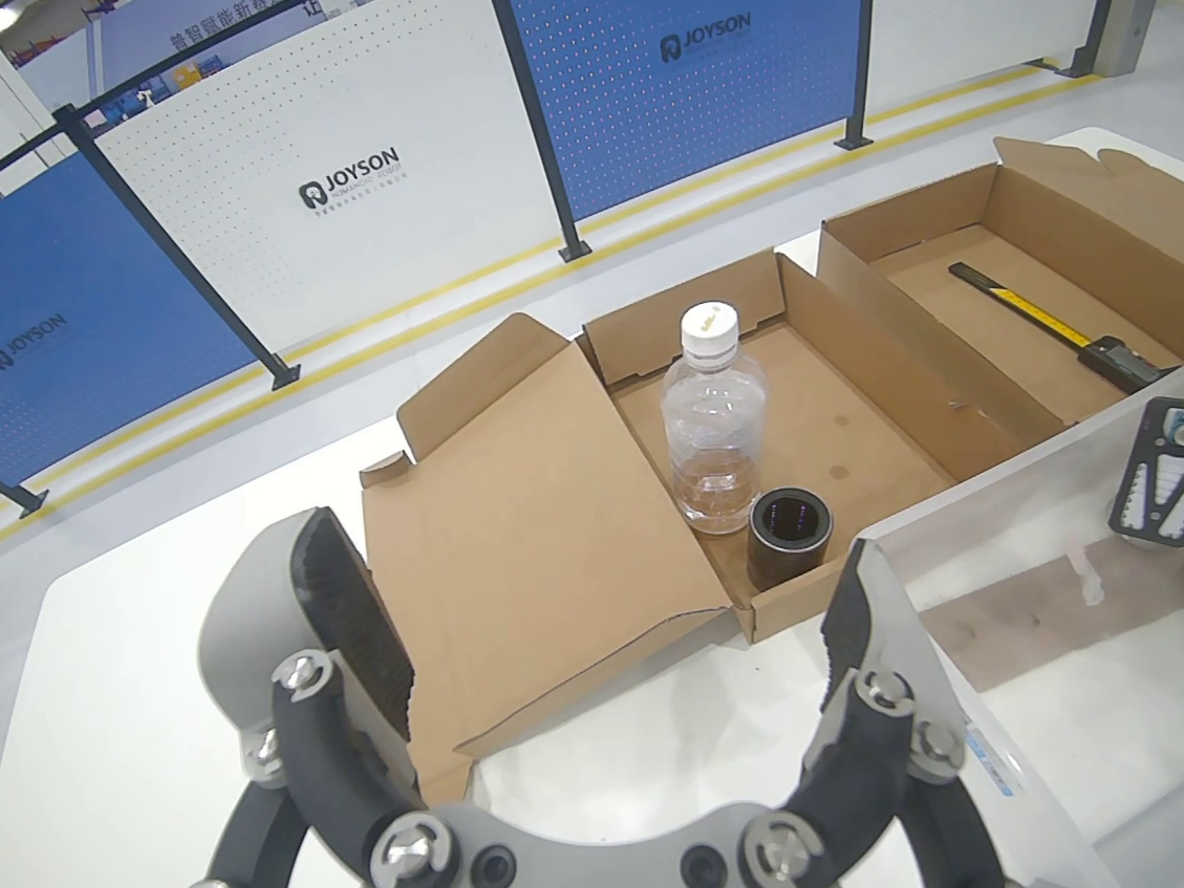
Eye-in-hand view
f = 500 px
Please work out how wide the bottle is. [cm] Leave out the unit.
6.4
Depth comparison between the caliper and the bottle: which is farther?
caliper
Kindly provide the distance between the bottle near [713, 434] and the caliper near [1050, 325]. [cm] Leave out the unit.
38.1
